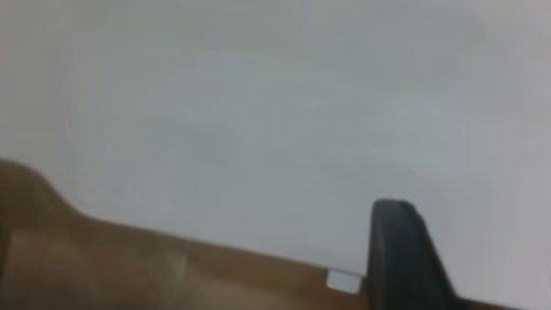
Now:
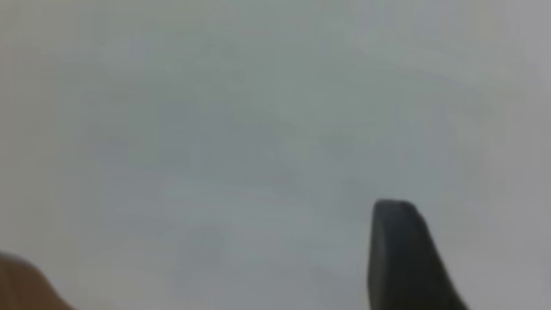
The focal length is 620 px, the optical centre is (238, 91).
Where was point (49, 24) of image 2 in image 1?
out of view
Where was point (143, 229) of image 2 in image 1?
[150, 131]
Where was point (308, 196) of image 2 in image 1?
[323, 91]
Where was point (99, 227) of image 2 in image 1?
[104, 130]
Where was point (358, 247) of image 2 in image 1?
[375, 142]
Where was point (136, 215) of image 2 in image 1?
[142, 116]
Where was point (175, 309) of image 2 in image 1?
[188, 210]
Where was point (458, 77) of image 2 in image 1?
out of view
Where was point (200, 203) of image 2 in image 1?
[209, 101]
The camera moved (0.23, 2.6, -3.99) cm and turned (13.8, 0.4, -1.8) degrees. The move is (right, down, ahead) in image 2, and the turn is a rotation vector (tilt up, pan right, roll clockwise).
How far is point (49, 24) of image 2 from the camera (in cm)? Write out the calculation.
In image 1: out of view, so can't triangulate
Depth ≈ 53.2 cm
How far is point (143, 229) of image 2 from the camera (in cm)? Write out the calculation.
In image 1: (150, 131)
Lens distortion: small
Corrected for the turn = (150, 131) rotated by (-13.8, -0.4, 1.8) degrees = (138, 283)
Parallax in y = 283 - 229 = 54 px
Pixels from centre = 283 - 91 = 192 px
Depth = (focal length · move down - pixels from centre · move ahead) / parallax = (620 · 2.6 - 192 · (-3.99)) / 54 = (1612 - (-766.08)) / 54 = 2378.08 / 54 = 44.0 cm
